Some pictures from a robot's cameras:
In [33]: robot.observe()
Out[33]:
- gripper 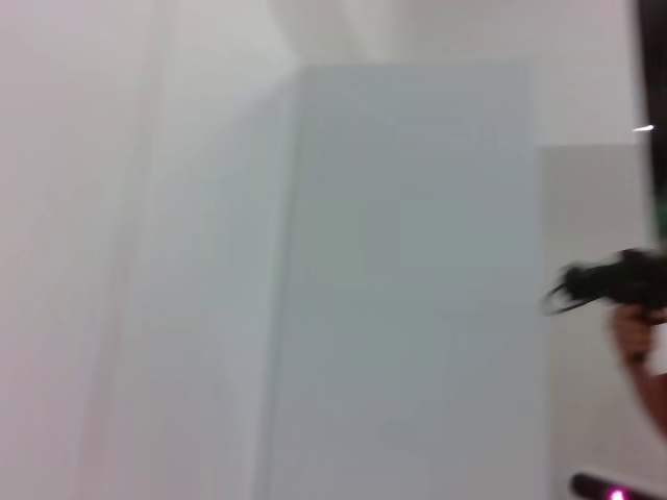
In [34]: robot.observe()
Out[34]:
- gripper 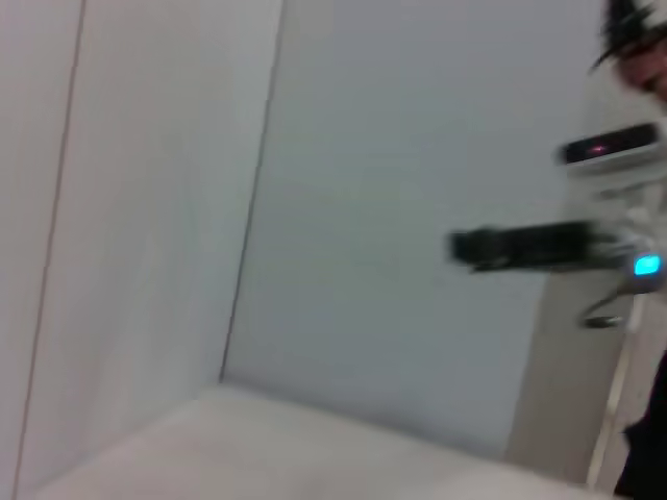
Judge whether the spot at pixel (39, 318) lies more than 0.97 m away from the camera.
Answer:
nope
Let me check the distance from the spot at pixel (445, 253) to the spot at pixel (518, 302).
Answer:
They're about 0.104 m apart.
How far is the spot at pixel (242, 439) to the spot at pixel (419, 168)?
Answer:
About 0.388 m.
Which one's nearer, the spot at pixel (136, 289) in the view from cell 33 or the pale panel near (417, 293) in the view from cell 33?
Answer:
Looks like the spot at pixel (136, 289) in the view from cell 33.
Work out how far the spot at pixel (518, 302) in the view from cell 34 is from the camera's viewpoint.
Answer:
0.767 m, roughly.
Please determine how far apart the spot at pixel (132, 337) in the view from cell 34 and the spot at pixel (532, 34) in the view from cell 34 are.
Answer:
Somewhere around 0.572 m.
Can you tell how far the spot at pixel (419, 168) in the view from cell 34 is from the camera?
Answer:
Maybe 0.787 m.
